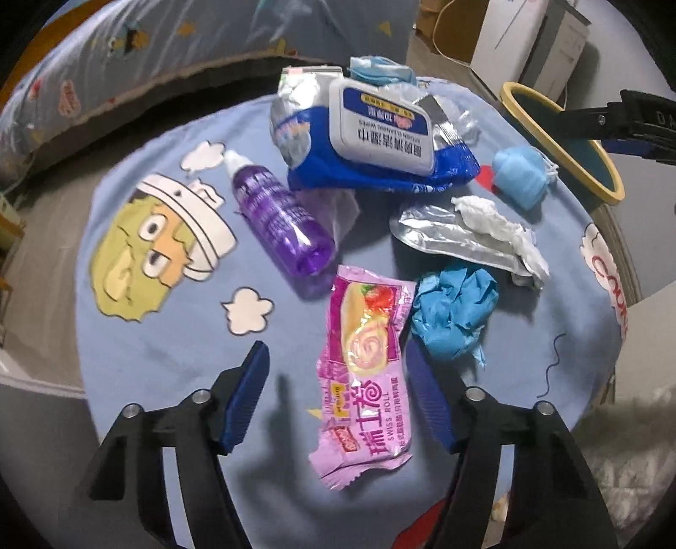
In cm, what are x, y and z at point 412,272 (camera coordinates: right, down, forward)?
(4.8, -0.4, 16.4)

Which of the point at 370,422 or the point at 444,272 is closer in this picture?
the point at 370,422

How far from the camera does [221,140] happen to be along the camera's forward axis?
0.208m

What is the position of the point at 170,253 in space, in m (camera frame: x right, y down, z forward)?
(-0.124, -0.019, 0.163)

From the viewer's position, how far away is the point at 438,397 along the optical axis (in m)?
0.077

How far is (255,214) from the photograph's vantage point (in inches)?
6.04

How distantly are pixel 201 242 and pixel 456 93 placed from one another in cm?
34.6

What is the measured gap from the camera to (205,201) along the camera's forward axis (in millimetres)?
183

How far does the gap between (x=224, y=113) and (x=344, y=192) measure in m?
0.190

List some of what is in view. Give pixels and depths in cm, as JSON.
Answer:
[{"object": "purple bottle", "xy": [278, 220], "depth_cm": 14.5}, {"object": "wipes pack", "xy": [372, 135], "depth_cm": 14.7}, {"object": "crumpled blue glove", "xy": [452, 317], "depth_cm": 12.5}, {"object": "blue cartoon mat", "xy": [168, 372], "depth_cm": 13.2}, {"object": "pink Swiss-roll wrapper", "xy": [363, 375], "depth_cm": 12.1}]

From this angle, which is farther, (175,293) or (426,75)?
(426,75)

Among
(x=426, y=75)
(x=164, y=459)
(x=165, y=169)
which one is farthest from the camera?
(x=426, y=75)

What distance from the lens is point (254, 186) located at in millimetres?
154

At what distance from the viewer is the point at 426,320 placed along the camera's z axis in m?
0.129

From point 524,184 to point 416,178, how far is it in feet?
0.337

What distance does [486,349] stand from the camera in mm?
143

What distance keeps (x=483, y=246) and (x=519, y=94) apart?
15.53 inches

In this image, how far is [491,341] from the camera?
146 millimetres
